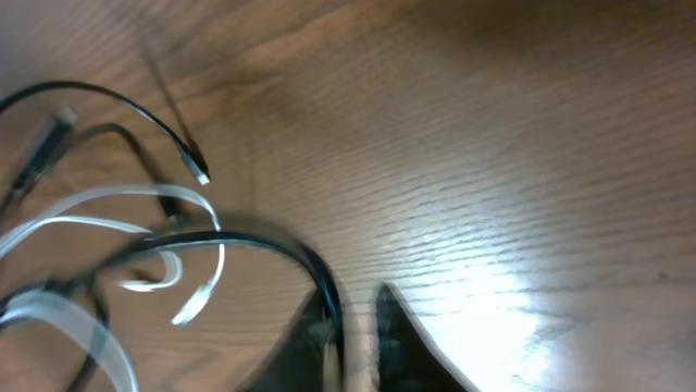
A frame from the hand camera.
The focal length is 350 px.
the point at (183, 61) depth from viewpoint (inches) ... 9.3
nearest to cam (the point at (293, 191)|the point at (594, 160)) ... point at (594, 160)
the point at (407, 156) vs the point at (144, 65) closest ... point at (407, 156)
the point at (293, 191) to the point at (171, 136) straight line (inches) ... 4.2
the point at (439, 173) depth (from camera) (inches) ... 7.5
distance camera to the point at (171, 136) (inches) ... 10.2
